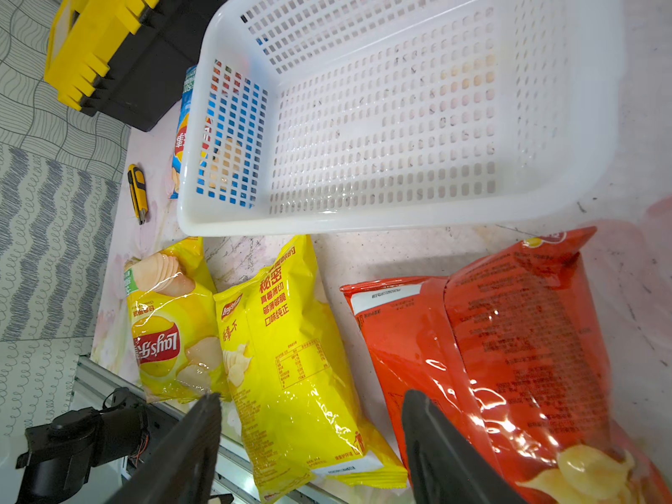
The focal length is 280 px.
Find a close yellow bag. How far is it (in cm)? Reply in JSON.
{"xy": [308, 434], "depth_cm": 24.0}
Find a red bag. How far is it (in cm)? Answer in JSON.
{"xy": [490, 338], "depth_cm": 16.3}
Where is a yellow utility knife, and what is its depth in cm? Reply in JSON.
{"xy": [134, 172], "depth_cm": 60.7}
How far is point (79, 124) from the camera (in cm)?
65.4
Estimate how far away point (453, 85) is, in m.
0.27
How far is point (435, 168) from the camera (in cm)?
26.9
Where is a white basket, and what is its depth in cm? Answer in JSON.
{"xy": [381, 114], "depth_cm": 31.1}
